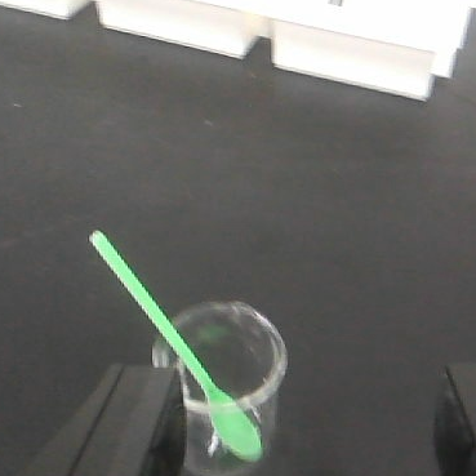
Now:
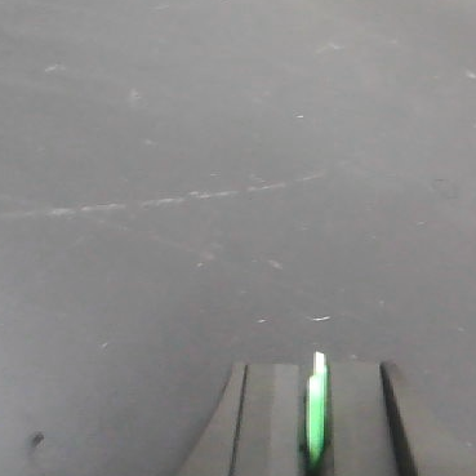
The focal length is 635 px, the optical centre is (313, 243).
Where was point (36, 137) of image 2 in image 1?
out of view
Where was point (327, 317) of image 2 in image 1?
hidden
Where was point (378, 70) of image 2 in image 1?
[142, 132]
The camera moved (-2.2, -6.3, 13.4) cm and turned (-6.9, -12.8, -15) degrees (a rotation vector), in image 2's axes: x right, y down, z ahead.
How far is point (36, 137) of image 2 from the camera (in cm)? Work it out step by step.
Match in image 1: out of view, so can't triangulate
Depth ≈ 26.3 cm
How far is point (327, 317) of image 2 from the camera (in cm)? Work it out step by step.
Match in image 1: hidden, so can't triangulate
Depth ≈ 22.5 cm
